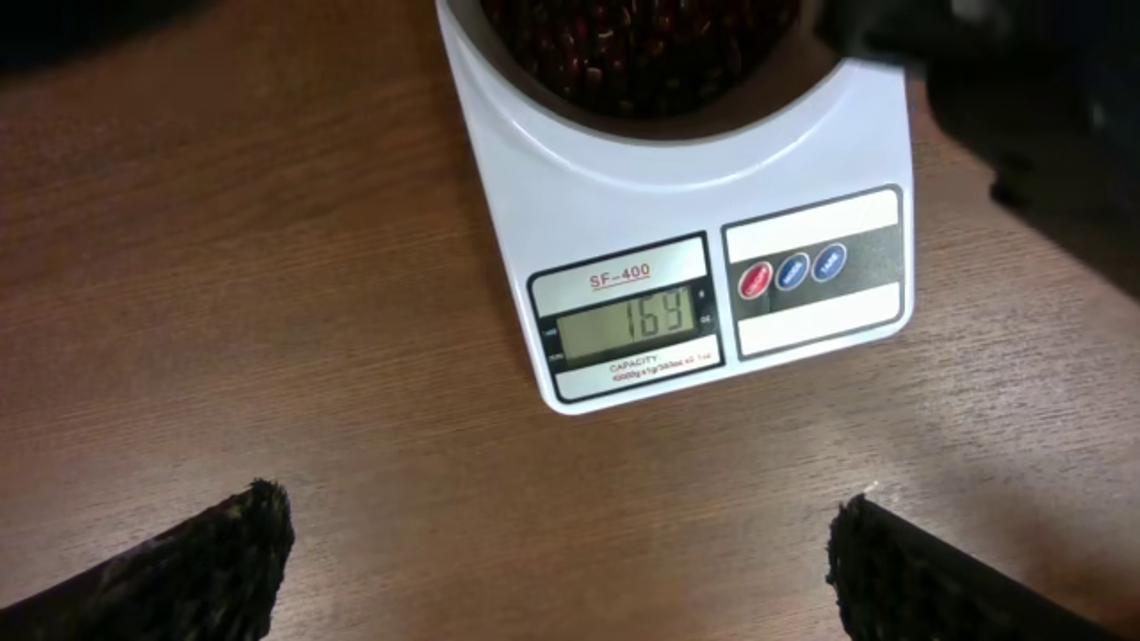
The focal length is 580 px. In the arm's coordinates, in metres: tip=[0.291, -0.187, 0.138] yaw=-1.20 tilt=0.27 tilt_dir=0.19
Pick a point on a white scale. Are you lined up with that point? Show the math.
White scale: pixel (677, 196)
Going straight down, the gripper lands at: (552, 343)
Offset right in the picture ≈ 0.044 m
Offset up in the picture ≈ 0.056 m
Picture right, in the arm's axes = (cos(yaw), sin(yaw)) = (cos(-1.20), sin(-1.20)) = (0.362, -0.932)
Picture up, in the arm's axes = (-sin(yaw), cos(yaw)) = (0.932, 0.362)
Move = offset right × picture right + offset up × picture up = 0.044 × (0.362, -0.932) + 0.056 × (0.932, 0.362) = (0.068, -0.021) m
Target = tip + move = (0.291, -0.187) + (0.068, -0.021) = (0.359, -0.208) m
Distance to move = √(0.068² + (-0.021)²) = 0.071 m
Lined up (within 0.02 m)? 0.071 ≥ 0.02, so no
